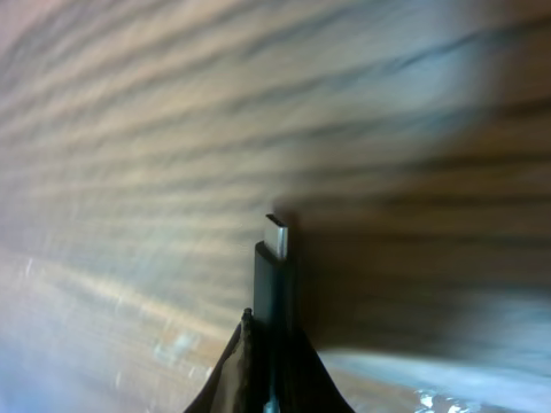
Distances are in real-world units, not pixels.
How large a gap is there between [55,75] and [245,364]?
8.6 centimetres

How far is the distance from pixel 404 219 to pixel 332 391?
3.3 cm

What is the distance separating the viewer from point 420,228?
6.8cm

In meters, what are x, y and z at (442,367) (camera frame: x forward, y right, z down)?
(0.080, 0.036, 0.035)

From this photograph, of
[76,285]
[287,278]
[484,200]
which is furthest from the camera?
[76,285]

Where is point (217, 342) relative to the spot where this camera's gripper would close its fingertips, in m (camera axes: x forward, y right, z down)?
(0.022, -0.019, 0.008)

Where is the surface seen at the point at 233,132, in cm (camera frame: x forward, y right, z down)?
(7.8, -0.9, -1.6)

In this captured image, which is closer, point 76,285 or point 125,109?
point 125,109

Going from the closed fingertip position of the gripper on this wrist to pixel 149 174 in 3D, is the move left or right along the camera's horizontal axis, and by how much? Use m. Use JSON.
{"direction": "left", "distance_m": 0.034}

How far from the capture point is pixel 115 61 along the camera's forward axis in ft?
0.278

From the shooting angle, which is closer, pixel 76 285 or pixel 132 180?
pixel 132 180

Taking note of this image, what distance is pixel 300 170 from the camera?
0.075 meters

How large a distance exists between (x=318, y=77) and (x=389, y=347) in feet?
0.200

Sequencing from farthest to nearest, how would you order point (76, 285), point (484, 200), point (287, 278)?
point (76, 285) > point (287, 278) > point (484, 200)

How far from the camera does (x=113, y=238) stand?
119 mm

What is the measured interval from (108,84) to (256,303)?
0.063 meters

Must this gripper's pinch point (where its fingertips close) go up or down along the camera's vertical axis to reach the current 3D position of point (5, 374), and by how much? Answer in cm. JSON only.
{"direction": "down", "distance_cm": 8.6}

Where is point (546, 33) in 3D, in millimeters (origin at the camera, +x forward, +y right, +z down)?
(47, 35, -23)

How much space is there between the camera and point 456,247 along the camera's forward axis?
0.066 metres

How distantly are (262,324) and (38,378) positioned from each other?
220mm

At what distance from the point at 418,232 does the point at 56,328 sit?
0.178m

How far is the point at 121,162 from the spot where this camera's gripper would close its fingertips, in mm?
63

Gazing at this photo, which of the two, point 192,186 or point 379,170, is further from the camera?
point 192,186

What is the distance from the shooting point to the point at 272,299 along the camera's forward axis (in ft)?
0.271

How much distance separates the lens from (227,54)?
71mm

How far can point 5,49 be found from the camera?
102 millimetres

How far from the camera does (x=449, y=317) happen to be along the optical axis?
0.073 metres
